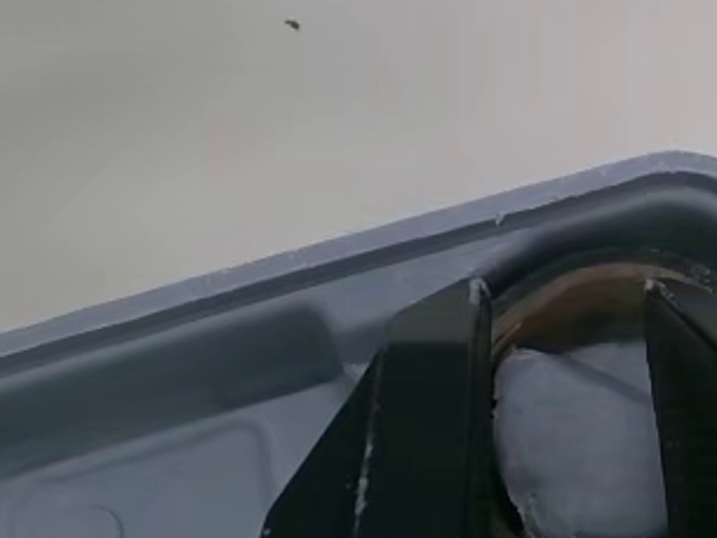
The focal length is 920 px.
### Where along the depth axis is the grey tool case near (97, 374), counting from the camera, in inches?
Estimated at 4.6 inches.

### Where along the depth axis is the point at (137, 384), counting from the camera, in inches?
Estimated at 4.7 inches.

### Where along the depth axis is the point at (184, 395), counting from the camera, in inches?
Estimated at 4.8 inches.

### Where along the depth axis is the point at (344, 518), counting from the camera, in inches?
Estimated at 2.7 inches.

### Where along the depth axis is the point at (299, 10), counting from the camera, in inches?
Estimated at 6.3 inches.

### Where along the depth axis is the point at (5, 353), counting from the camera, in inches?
Estimated at 4.5 inches.

